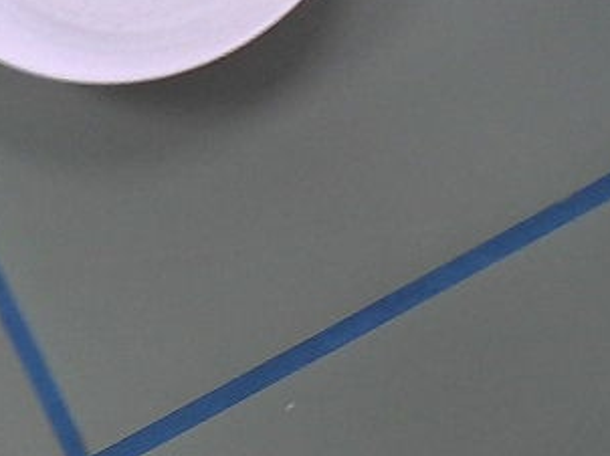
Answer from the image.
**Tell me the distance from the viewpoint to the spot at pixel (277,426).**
about 40.2 centimetres

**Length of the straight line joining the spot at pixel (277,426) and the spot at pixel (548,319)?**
about 12.5 centimetres

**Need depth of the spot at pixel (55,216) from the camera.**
about 42.5 centimetres

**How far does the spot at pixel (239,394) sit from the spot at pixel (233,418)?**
about 1.1 centimetres

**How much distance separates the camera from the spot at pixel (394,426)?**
about 39.7 centimetres

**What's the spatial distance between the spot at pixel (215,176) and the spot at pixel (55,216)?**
about 7.3 centimetres

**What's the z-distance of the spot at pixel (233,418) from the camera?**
about 40.4 centimetres

